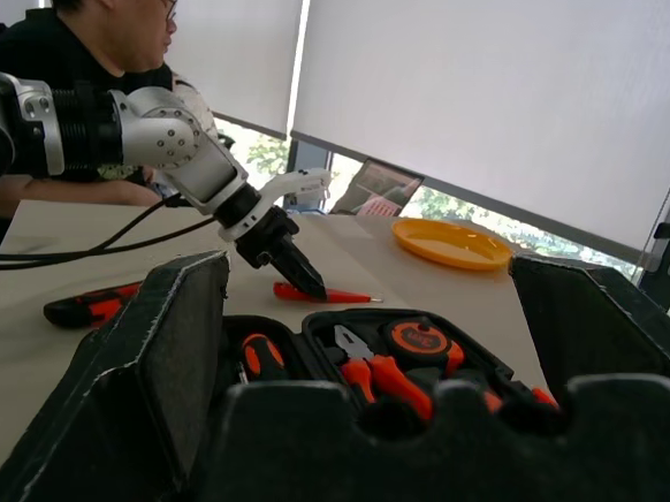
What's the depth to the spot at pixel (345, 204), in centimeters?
130.7 centimeters
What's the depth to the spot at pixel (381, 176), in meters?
1.189 meters
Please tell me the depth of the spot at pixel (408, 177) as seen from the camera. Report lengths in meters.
1.093 meters
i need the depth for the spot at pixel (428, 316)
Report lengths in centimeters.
41.7 centimeters
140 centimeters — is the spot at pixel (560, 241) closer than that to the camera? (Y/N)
Y
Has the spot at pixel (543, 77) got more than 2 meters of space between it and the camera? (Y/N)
N
